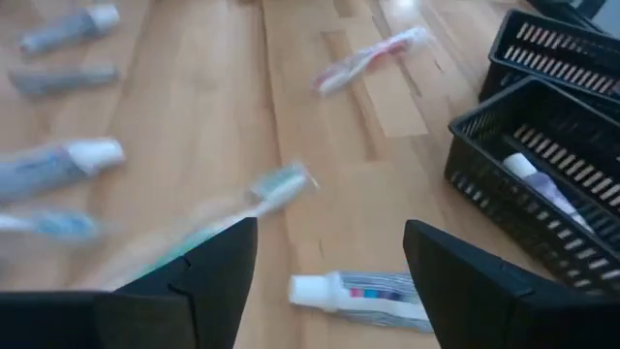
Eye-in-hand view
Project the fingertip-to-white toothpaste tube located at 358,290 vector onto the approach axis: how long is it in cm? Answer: 4.6 cm.
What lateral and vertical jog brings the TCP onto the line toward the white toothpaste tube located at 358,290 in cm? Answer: Right: 1.8 cm, down: 6.5 cm.
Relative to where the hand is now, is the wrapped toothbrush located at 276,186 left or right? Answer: Left.
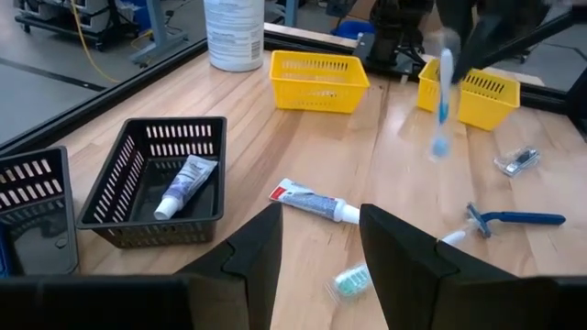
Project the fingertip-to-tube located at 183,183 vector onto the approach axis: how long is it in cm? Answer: 18.7 cm.
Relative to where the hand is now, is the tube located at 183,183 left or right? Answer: Left.
